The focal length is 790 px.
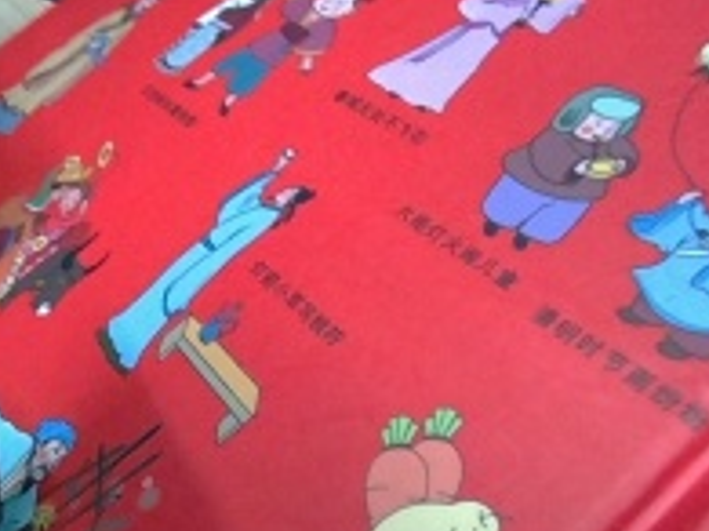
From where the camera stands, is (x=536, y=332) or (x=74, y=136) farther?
(x=74, y=136)

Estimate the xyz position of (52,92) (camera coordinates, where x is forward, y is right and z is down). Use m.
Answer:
(0.160, -0.062, -0.035)

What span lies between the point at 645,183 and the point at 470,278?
2.1 cm

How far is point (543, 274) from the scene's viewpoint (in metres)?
0.084

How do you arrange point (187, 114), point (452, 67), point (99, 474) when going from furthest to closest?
point (187, 114) > point (452, 67) > point (99, 474)

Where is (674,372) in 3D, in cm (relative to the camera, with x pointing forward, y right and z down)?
(7.3, 2.9, 1.0)

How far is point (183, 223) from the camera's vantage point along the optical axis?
0.110 meters

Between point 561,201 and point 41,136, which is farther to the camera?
point 41,136

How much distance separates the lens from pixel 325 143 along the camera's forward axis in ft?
0.358

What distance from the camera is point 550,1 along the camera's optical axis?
0.364ft

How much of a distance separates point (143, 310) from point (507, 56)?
58 millimetres

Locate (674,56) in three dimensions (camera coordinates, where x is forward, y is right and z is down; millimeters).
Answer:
(97, 37, -24)

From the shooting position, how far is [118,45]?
162 millimetres

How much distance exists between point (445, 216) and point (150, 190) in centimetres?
4.9

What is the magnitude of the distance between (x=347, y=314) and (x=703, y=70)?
0.049 m

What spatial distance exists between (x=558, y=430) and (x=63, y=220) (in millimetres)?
86

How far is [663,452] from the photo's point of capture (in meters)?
0.069

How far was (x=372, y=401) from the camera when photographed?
0.082 meters

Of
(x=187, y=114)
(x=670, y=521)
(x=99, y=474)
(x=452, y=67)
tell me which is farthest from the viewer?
(x=187, y=114)

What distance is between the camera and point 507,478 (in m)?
0.072

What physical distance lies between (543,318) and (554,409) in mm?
10

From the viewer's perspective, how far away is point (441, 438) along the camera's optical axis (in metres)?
0.077
